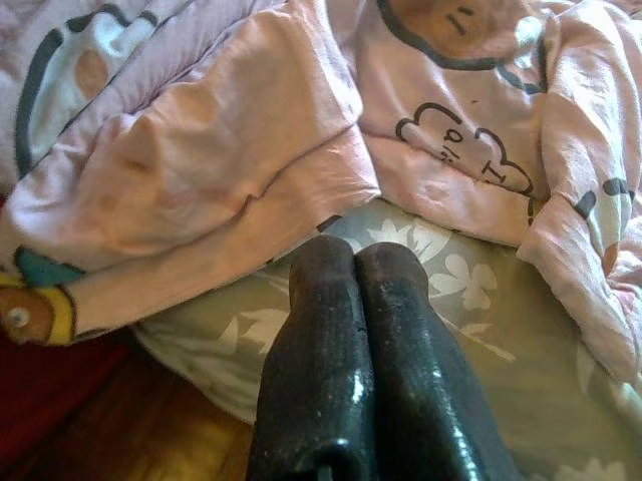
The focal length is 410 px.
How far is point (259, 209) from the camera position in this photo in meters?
0.272

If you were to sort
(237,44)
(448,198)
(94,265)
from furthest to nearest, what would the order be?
1. (448,198)
2. (94,265)
3. (237,44)

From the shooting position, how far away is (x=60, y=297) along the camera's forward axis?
0.288m

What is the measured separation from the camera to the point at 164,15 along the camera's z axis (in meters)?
0.338

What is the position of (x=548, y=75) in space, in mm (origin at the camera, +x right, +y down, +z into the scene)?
(180, -133, 321)

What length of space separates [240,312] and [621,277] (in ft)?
0.868

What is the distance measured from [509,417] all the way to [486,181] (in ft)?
0.578

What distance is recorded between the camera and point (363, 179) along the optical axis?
256mm

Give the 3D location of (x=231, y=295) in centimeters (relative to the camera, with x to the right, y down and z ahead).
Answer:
(-6.8, 4.0, 29.9)

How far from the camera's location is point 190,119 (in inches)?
9.89

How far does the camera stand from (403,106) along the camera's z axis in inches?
12.20

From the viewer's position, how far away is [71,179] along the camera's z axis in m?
0.287

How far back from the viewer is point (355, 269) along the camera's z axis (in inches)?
3.36

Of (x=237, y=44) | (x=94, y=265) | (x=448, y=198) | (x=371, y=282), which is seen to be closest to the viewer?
(x=371, y=282)

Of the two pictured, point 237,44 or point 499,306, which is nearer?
point 237,44

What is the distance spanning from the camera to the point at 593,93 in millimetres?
292

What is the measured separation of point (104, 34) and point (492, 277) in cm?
34.8

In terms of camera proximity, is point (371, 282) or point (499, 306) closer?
point (371, 282)

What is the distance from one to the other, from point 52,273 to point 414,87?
0.297m

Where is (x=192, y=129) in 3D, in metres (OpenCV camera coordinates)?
(-0.082, -0.069, 0.251)

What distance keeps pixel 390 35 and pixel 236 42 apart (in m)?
0.123

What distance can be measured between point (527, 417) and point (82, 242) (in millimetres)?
327

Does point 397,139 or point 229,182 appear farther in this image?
point 397,139
